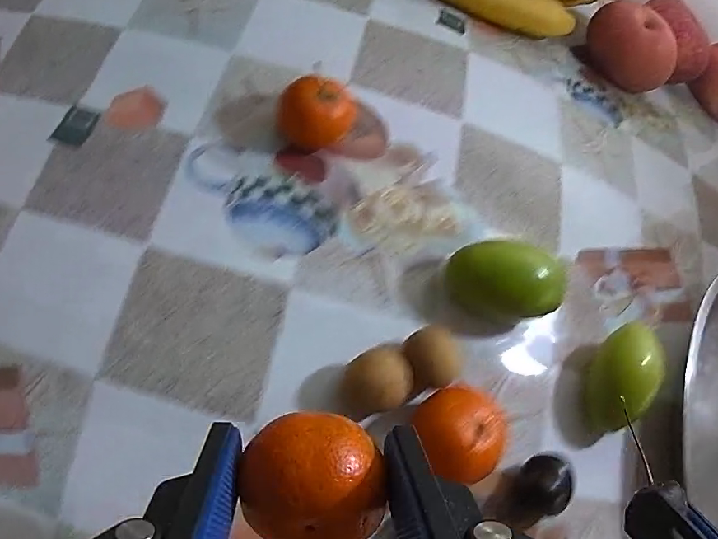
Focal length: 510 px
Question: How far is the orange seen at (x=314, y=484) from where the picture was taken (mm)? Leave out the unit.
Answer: 101

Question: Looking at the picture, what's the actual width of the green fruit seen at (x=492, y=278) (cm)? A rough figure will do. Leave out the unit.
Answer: 4

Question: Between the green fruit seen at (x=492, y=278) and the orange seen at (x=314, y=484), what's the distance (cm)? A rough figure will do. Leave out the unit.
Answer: 14

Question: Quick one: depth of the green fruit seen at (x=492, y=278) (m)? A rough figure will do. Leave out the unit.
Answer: 0.21

